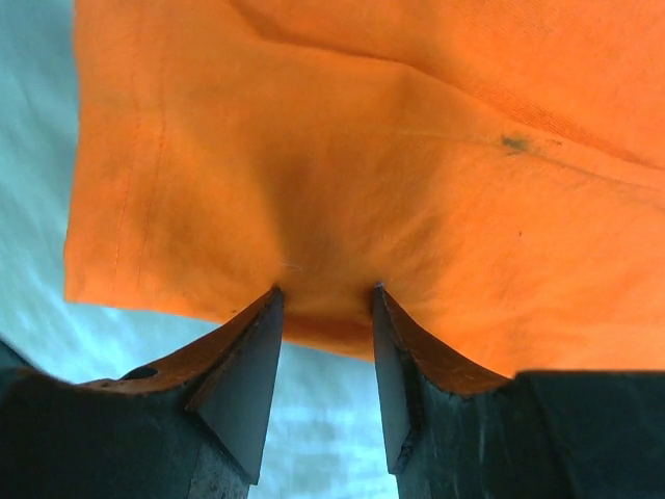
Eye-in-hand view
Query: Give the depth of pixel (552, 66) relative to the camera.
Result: Depth: 10.6 centimeters.
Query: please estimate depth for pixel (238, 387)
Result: I'd estimate 8.9 centimeters.
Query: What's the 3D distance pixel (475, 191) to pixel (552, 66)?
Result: It's about 3.8 centimeters.
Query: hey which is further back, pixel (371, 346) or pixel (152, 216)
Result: Pixel (371, 346) is further.
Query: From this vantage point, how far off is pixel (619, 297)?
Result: I'd say 14.2 centimeters.
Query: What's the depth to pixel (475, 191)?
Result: It's about 12.4 centimeters away.
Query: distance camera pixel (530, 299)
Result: Roughly 14.2 centimeters from the viewpoint.
